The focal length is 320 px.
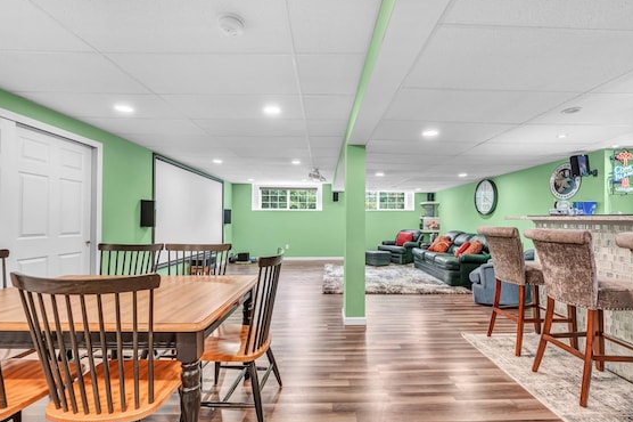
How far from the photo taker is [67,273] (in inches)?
146

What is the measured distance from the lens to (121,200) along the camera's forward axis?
4.48 meters

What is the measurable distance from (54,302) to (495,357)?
3.15m

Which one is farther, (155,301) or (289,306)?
(289,306)

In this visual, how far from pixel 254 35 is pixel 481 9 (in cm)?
125

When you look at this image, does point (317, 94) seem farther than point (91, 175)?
No

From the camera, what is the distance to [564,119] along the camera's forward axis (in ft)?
10.3

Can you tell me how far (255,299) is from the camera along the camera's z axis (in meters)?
1.73

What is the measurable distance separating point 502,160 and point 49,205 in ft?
20.5

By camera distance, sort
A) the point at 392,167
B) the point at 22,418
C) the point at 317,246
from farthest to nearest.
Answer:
1. the point at 317,246
2. the point at 392,167
3. the point at 22,418

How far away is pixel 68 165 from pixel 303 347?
3.30 meters

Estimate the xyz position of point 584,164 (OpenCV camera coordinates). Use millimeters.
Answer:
(3716, -636, 4275)

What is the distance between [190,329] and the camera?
1.34 m

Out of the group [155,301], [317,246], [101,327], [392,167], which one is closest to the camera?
[101,327]

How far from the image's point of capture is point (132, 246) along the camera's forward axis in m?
2.70

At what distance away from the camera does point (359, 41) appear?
1.99 metres

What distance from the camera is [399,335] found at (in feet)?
11.0

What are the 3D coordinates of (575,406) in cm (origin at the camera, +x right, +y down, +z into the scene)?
(170, 128, 199)

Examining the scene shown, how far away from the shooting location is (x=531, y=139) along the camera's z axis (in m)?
3.92

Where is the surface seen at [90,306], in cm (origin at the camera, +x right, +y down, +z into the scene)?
(-115, 49, 166)

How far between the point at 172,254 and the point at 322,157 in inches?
133

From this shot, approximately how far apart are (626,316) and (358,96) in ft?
8.99

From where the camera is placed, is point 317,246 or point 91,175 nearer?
point 91,175
